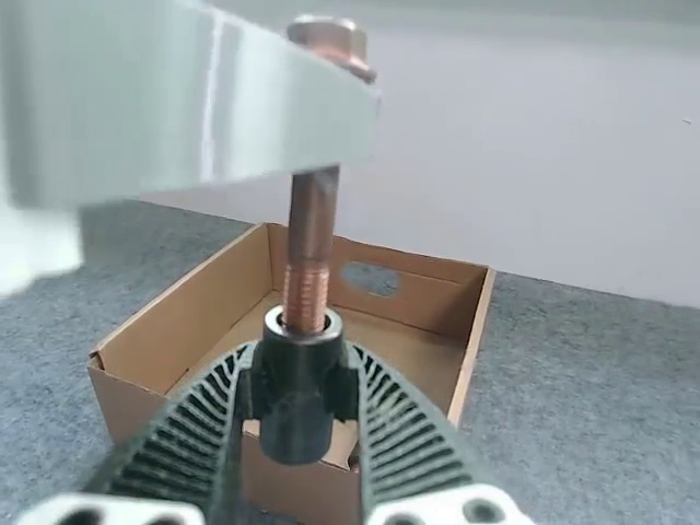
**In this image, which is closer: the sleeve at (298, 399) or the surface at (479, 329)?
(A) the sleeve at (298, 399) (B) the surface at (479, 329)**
A

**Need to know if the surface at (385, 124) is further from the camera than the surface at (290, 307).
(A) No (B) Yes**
B

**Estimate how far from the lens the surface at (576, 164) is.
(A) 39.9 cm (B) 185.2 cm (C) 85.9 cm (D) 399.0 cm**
A

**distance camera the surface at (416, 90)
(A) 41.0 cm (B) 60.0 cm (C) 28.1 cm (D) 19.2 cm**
A

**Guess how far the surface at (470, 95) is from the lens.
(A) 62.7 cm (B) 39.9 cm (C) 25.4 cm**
B

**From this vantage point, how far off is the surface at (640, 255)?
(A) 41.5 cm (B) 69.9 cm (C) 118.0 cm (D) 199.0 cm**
A

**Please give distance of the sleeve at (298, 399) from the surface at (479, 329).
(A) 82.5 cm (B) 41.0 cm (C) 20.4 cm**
C

